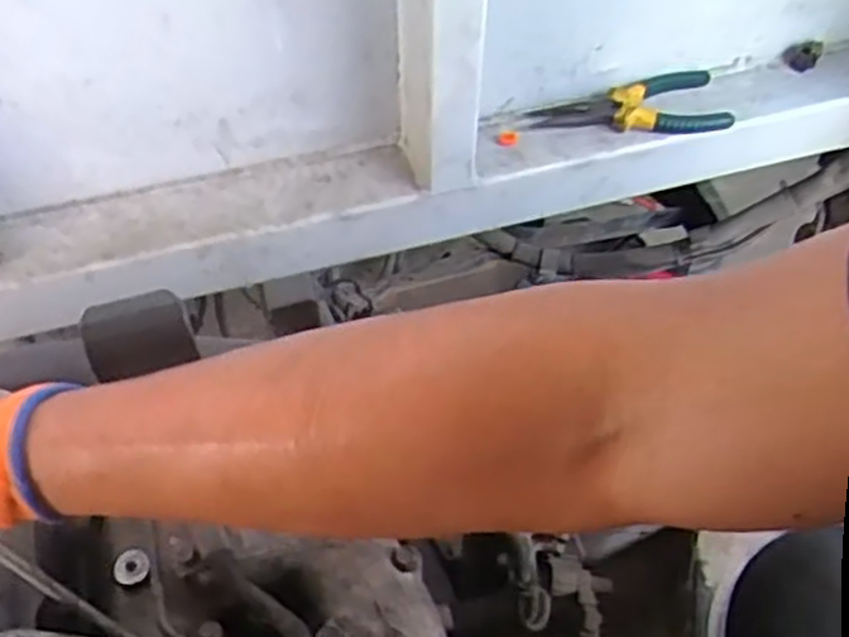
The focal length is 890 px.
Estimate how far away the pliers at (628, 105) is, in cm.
82.7
